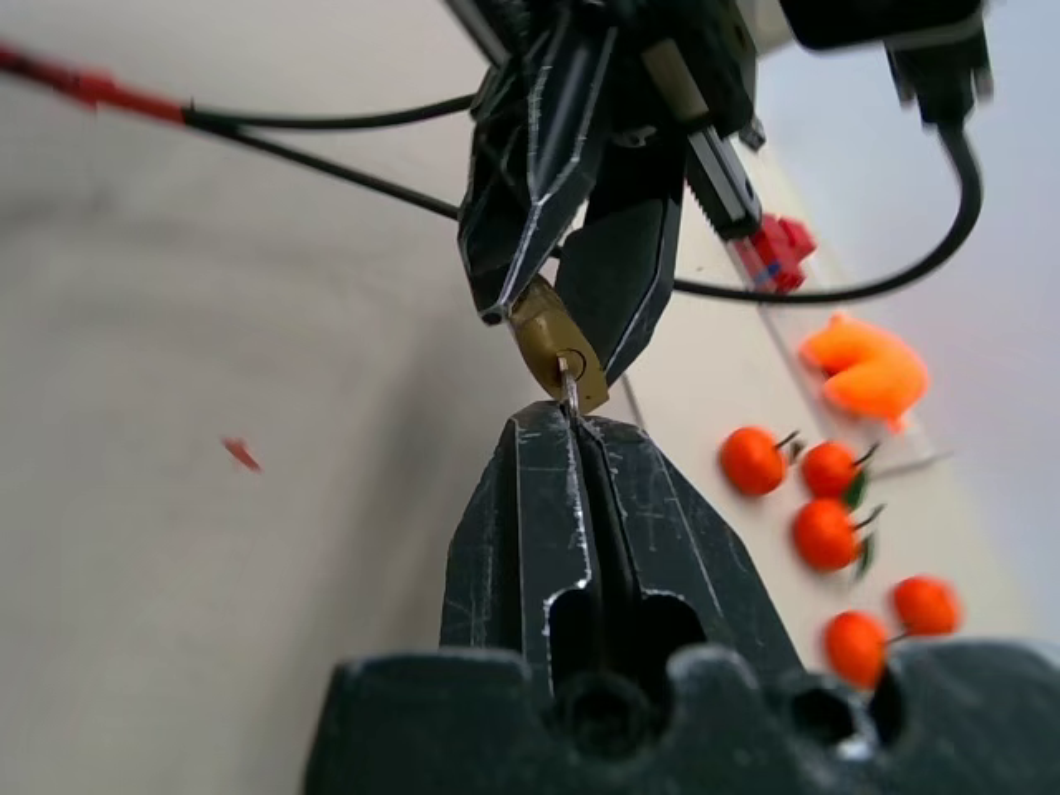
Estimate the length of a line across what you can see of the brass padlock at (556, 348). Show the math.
Real size: about 1.1 cm
Opposite edges: (529, 366), (580, 333)
Size in pixels = sqrt((580 - 529)^2 + (366 - 333)^2) = 61 px
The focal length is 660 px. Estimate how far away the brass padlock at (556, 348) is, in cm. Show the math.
Depth = focal length * real size / size in pixels = 660 * 1.1 / 61 = 11.9 cm
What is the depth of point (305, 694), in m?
0.198
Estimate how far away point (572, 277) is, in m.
0.167
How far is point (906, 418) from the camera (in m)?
0.577
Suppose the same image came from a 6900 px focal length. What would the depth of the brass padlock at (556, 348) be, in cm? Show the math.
Depth = focal length * real size / size in pixels = 6900 * 1.1 / 61 = 124.4 cm
